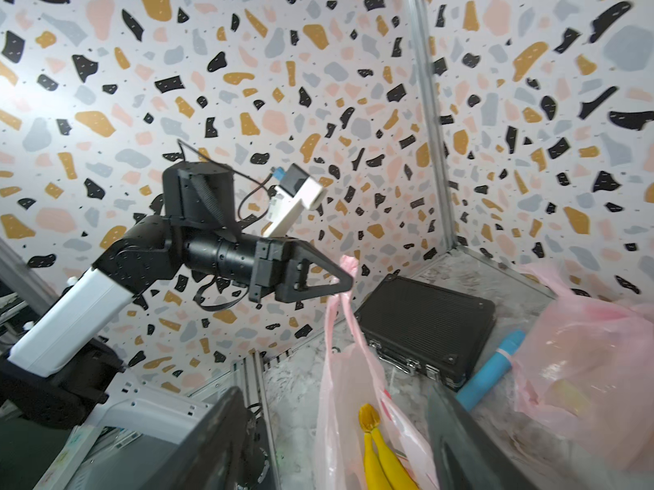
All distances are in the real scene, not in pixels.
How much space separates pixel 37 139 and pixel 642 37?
1013 mm

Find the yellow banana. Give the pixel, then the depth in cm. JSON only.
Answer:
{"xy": [384, 451], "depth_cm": 49.7}

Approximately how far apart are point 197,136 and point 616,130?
79.6 cm

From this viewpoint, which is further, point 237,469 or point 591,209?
point 591,209

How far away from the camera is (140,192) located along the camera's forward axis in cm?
62.9

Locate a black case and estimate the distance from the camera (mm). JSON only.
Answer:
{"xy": [425, 322], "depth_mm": 630}

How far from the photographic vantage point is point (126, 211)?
63.1cm

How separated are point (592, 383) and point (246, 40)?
83.7 cm

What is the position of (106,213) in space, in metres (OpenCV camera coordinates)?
(-0.481, -0.064, 0.619)

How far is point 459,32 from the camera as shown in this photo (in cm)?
60.1

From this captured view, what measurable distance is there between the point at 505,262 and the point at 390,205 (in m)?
0.363

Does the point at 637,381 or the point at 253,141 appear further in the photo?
the point at 253,141

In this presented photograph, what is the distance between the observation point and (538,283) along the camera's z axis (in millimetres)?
676

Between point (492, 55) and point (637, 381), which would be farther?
point (492, 55)

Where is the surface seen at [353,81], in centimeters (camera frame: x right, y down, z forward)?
(6.9, -38.8, 69.5)

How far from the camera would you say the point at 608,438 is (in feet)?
1.119

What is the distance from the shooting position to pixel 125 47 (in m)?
0.549

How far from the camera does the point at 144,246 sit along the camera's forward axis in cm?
31.0

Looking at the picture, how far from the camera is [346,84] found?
693 mm
